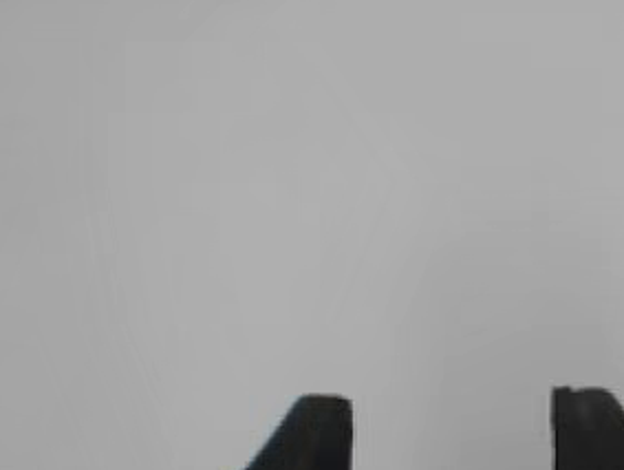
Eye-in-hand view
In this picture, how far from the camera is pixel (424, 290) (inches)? approximately 16 inches
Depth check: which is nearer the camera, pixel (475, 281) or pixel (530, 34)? pixel (475, 281)
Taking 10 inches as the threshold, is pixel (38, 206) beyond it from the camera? yes
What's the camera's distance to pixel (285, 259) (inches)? approximately 17 inches
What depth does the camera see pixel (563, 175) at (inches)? approximately 17 inches
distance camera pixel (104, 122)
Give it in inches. approximately 19 inches
